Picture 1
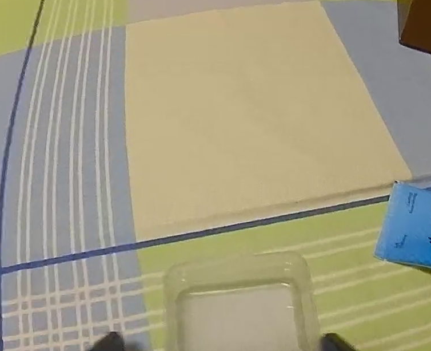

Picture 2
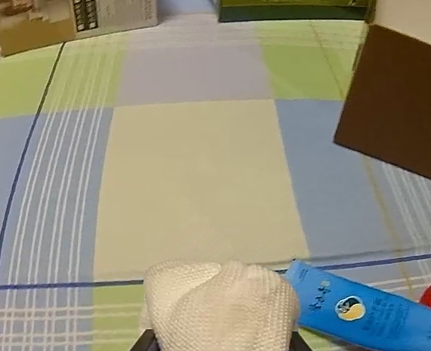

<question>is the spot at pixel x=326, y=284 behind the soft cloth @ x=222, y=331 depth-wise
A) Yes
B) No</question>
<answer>A) Yes</answer>
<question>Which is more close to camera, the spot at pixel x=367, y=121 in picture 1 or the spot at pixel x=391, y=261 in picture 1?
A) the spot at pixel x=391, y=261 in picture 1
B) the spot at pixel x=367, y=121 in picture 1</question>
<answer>A) the spot at pixel x=391, y=261 in picture 1</answer>
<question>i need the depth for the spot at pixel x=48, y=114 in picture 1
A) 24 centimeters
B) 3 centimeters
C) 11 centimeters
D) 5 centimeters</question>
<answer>A) 24 centimeters</answer>
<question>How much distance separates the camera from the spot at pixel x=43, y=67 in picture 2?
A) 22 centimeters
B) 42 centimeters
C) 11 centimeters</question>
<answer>B) 42 centimeters</answer>
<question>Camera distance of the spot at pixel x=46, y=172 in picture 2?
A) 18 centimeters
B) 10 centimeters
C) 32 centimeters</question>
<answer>C) 32 centimeters</answer>
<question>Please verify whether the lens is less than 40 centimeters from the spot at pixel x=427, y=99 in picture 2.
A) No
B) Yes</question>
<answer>B) Yes</answer>
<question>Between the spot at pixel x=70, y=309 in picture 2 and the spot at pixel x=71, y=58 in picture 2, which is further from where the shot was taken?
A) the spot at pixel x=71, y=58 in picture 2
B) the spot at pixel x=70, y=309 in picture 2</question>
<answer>A) the spot at pixel x=71, y=58 in picture 2</answer>
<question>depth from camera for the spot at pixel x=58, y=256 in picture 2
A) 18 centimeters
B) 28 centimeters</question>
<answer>B) 28 centimeters</answer>
